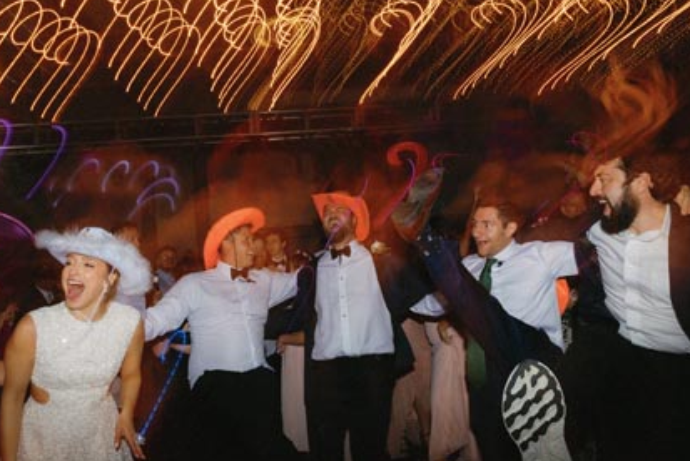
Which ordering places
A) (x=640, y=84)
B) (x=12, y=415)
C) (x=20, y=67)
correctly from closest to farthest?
(x=12, y=415) < (x=640, y=84) < (x=20, y=67)

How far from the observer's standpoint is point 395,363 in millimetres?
4002

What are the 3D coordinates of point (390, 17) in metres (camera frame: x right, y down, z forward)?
(0.79, -3.78, 11.42)

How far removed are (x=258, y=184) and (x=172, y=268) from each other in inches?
311

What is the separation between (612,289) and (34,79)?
13.9 meters

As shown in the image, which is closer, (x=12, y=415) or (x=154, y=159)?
(x=12, y=415)

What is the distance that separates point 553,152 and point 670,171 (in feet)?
33.1

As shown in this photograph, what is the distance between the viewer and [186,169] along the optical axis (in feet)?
49.3

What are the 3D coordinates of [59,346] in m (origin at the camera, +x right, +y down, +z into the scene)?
(-1.15, 0.47, 2.52)

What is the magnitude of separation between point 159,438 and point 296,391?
1853mm

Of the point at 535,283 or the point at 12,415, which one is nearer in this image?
the point at 12,415

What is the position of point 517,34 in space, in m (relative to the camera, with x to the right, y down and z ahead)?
(2.91, -3.33, 11.03)

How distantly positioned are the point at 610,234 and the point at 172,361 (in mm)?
4273

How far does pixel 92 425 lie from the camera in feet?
8.41

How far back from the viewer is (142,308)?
4.37 meters

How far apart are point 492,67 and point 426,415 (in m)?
9.99

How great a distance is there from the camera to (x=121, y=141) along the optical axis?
1258cm

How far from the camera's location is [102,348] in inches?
104

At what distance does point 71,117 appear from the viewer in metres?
14.9

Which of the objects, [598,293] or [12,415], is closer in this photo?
[12,415]

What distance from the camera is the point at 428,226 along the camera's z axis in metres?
3.55

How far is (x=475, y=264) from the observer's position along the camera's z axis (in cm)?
380

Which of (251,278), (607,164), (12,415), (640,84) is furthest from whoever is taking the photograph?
(640,84)
